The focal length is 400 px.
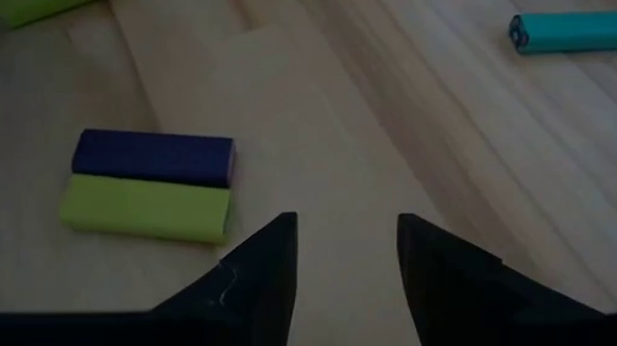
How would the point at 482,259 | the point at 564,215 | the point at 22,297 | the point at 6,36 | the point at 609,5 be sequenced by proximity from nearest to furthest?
the point at 482,259 < the point at 22,297 < the point at 564,215 < the point at 6,36 < the point at 609,5

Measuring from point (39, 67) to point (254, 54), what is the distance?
125 millimetres

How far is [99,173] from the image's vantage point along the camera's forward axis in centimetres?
18.9

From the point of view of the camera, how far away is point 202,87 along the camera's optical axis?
0.230 meters

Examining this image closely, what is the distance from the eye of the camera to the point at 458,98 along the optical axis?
0.774 feet

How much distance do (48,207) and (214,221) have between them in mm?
86

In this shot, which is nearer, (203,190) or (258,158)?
(203,190)

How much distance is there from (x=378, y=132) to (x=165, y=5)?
16.3 centimetres

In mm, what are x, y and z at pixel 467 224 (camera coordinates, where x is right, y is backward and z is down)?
(81, -201, 26)

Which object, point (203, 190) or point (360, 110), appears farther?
point (360, 110)

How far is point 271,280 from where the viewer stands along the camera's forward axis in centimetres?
6.8

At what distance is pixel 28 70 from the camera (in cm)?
22.9

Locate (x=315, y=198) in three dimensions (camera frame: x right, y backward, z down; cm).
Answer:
(0.4, -20.3, 1.3)

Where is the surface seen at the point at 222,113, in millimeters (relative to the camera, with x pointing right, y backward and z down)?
(-48, -222, -34)

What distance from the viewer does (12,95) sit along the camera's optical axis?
0.221m

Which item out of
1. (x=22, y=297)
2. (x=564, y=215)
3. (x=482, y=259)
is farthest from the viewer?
(x=564, y=215)

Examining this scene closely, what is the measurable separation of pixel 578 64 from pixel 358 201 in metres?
0.181

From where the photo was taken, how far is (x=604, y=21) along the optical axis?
253 mm

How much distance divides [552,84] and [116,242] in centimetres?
26.6

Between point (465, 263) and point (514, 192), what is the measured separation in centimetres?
16.0

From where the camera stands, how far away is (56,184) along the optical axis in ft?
0.655

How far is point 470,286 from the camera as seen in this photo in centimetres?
6.7
